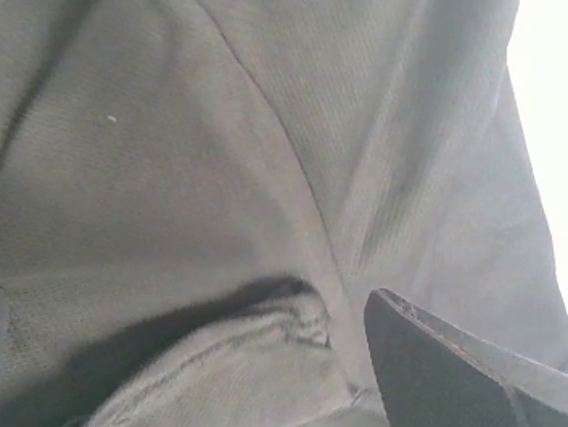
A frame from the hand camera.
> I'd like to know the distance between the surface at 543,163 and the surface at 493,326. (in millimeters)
Roughly 69 millimeters.
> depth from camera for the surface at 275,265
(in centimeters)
17.9 centimeters.
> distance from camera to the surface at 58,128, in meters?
It's roughly 0.129 meters from the lens.
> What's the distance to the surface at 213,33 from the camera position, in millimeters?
Maybe 142 millimeters.
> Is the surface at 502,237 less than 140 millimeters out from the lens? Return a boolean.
False
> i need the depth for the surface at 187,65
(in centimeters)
14.1 centimeters, roughly.
